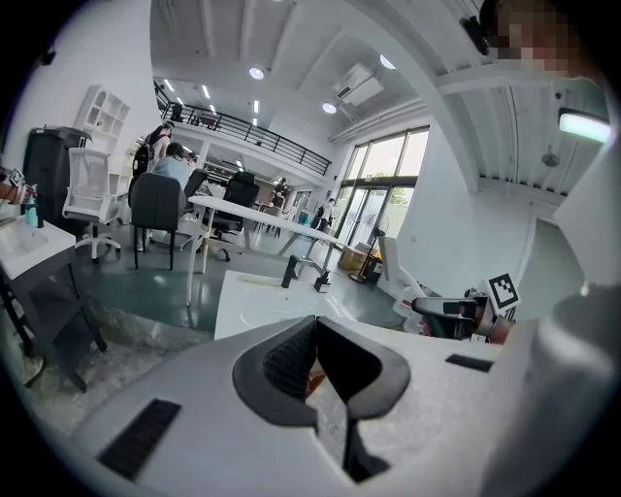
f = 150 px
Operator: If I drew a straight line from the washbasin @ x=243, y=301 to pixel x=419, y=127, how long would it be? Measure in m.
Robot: About 5.50 m.
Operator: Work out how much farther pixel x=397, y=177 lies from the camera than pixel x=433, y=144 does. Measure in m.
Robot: 1.06 m more distance.
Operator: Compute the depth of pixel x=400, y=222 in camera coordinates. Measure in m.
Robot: I'd say 3.23 m.
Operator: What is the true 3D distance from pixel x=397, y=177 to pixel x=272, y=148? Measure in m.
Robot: My estimate is 4.90 m.
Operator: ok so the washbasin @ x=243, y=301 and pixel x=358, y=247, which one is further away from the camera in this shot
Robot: Pixel x=358, y=247 is the more distant one.
